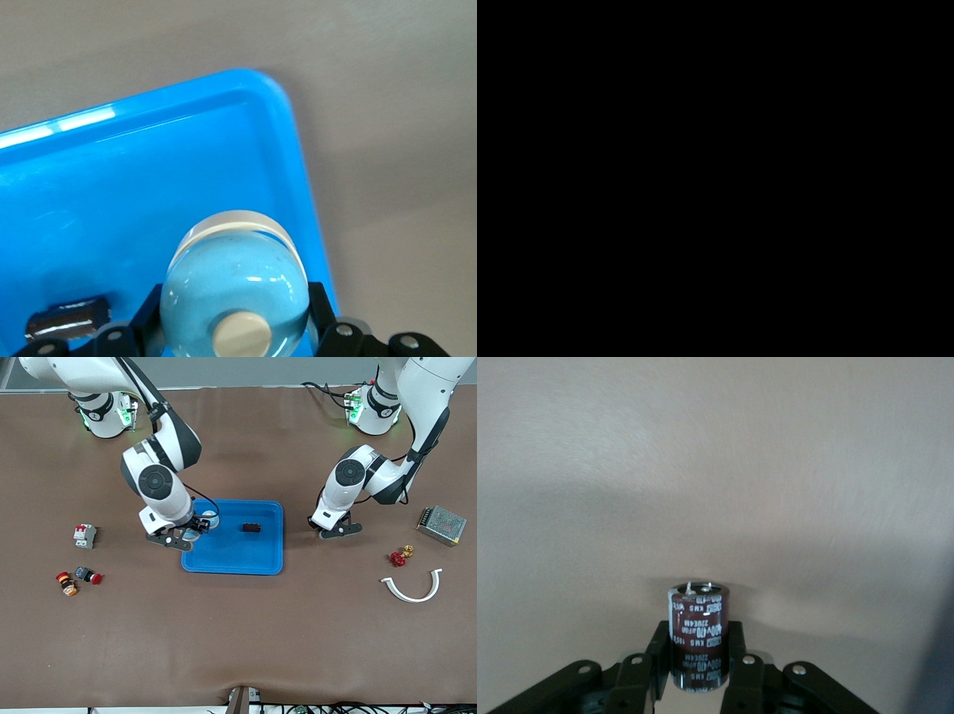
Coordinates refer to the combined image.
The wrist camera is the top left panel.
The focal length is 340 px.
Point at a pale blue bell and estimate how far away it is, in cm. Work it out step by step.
Location: (234, 288)
Edge pixels: (161, 298), (308, 293)
Apparent span = sqrt((308 - 161)^2 + (298 - 293)^2) = 147 px
Real span: about 5.5 cm
Distance from the camera = focal length * real span / apparent span = 340 * 5.5 / 147 = 12.7 cm
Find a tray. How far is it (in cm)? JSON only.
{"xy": [153, 181], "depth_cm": 27.7}
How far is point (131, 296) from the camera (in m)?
0.301
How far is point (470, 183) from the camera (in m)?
0.283
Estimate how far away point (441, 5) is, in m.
0.251
